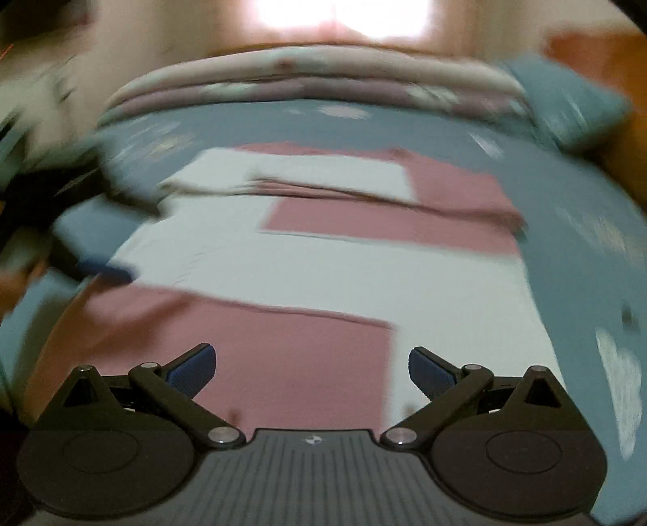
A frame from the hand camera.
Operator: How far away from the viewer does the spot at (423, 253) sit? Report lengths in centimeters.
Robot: It's roughly 28.2 cm from the lens.
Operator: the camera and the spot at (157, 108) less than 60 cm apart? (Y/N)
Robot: N
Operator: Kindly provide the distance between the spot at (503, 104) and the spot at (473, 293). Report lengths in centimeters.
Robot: Around 92.3 cm, point to point.
